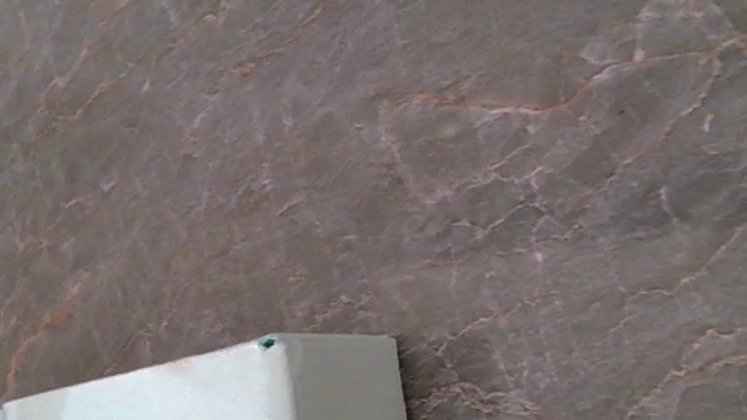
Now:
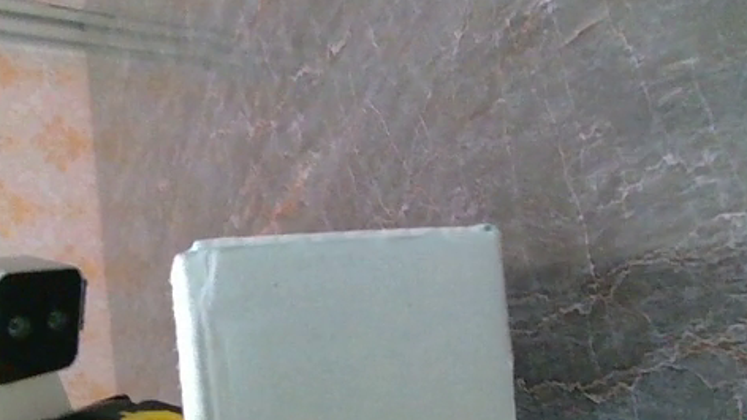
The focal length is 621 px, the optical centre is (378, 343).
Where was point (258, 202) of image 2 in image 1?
[26, 311]
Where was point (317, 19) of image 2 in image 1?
[89, 161]
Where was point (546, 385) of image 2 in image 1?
out of view
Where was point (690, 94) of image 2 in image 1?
[353, 258]
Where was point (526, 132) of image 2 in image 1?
[254, 272]
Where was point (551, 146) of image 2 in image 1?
[271, 284]
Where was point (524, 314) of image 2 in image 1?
hidden
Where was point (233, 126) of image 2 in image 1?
[1, 239]
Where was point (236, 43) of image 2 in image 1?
[8, 165]
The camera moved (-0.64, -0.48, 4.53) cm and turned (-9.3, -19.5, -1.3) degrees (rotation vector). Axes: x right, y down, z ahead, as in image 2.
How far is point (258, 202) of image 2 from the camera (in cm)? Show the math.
Same point in image 1: (26, 311)
Lens distortion: small
Corrected for the turn = (26, 311) rotated by (9.3, 19.5, 1.3) degrees = (266, 212)
Disparity in y = 212 - 202 = 10 px
Pixels from centre = 212 - 343 = -131 px
Depth = (focal length * move down - pixels from centre * move ahead) / disparity = (621 * (-0.48) - (-131) * 4.53) / 10 = (-298.08 - (-593.43)) / 10 = 295.35 / 10 = 29.5 cm
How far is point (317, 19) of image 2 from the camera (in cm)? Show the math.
Same point in image 1: (89, 161)
Lens distortion: small
Corrected for the turn = (89, 161) rotated by (9.3, 19.5, 1.3) degrees = (314, 63)
Disparity in y = 63 - 19 = 44 px
Pixels from centre = 63 - 343 = -280 px
Depth = (focal length * move down - pixels from centre * move ahead) / disparity = (621 * (-0.48) - (-280) * 4.53) / 44 = (-298.08 - (-1268.4)) / 44 = 970.32 / 44 = 22.1 cm
